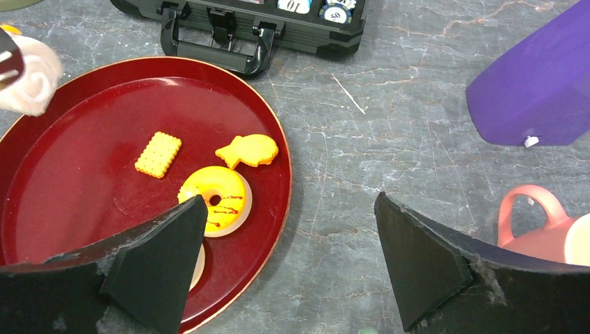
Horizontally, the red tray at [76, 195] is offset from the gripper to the left.
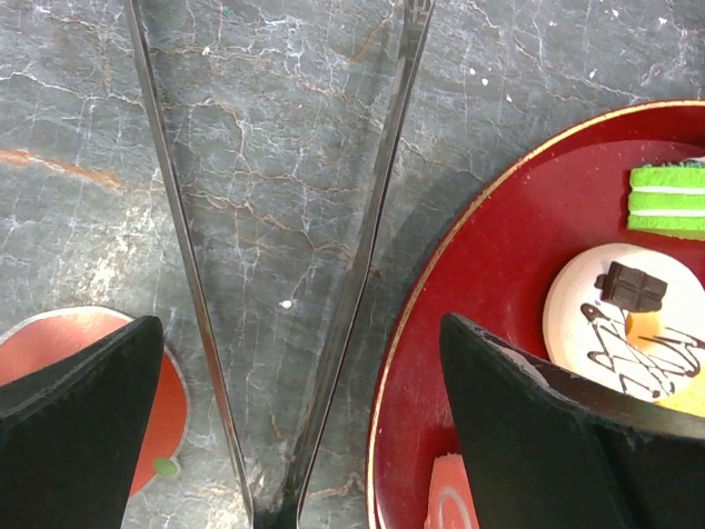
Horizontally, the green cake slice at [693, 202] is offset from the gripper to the right.
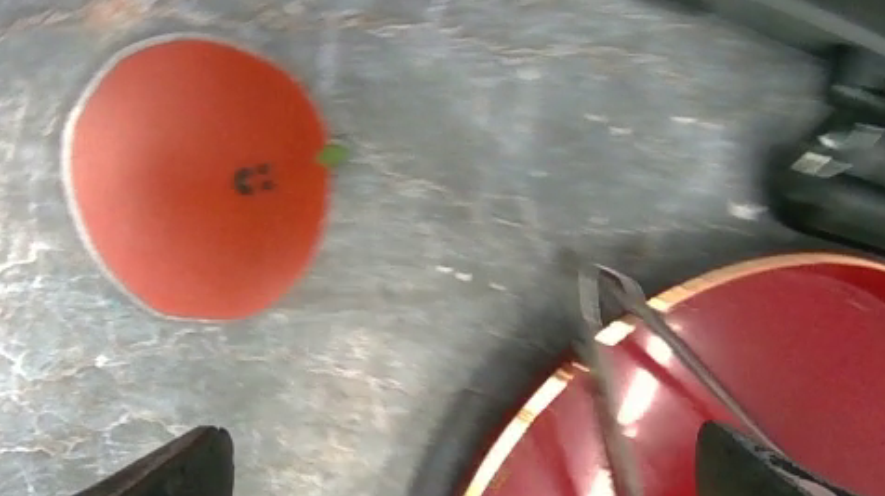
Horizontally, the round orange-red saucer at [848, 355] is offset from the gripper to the right.
